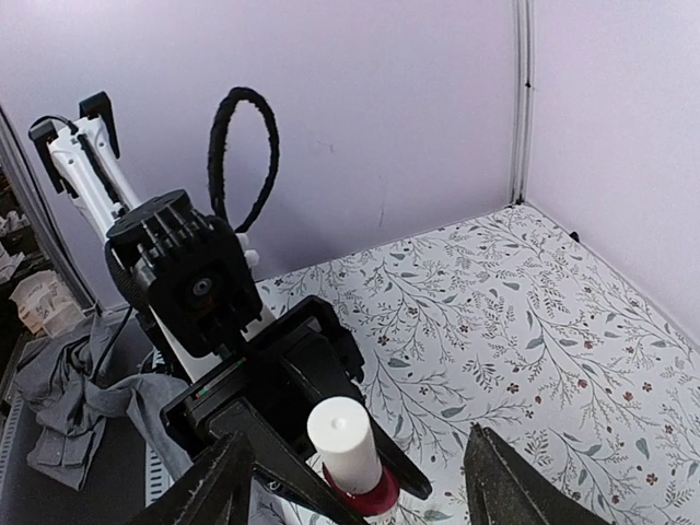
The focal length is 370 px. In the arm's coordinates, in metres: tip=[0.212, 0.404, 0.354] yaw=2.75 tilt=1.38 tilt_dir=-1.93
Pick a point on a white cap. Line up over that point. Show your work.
White cap: at (339, 429)
Spot straight below the gripper: (356, 451)
Offset right in the picture ≈ -0.001 m
Offset up in the picture ≈ -0.003 m
Picture right, in the arm's axes = (cos(yaw), sin(yaw)) = (cos(2.75), sin(2.75)) = (-0.924, 0.382)
Picture up, in the arm's axes = (-sin(yaw), cos(yaw)) = (-0.382, -0.924)
Move = offset right × picture right + offset up × picture up = -0.001 × (-0.924, 0.382) + (-0.003) × (-0.382, -0.924) = (0.002, 0.002) m
New position = tip + move = (0.212, 0.404) + (0.002, 0.002) = (0.214, 0.406) m
Distance to move = √(0.002² + 0.002²) = 0.003 m
Lined up before moving (within 0.02 m)? 0.003 < 0.02, so yes
